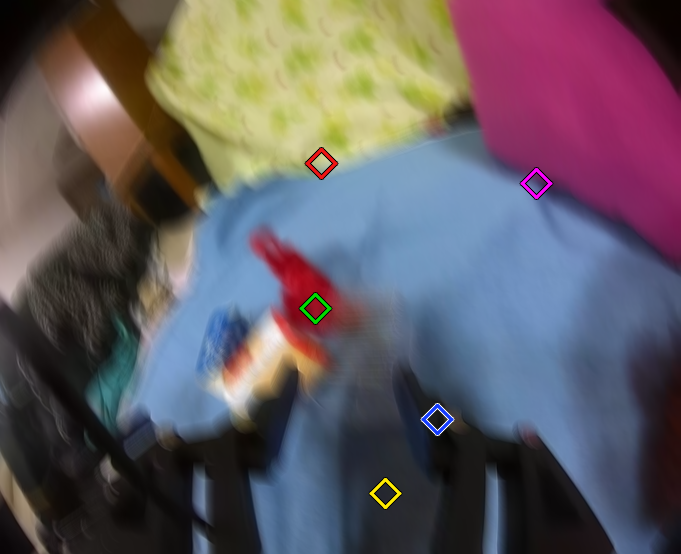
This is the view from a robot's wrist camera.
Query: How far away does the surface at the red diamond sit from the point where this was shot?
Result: The depth is 648 mm.
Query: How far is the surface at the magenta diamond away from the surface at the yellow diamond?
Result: The distance is about 332 mm.
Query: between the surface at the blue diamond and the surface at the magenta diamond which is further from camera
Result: Probably the surface at the magenta diamond.
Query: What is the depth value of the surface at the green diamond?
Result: Estimated at 241 mm.
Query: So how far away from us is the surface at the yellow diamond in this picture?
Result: 134 mm or so.
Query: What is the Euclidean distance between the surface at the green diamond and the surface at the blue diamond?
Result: approx 177 mm
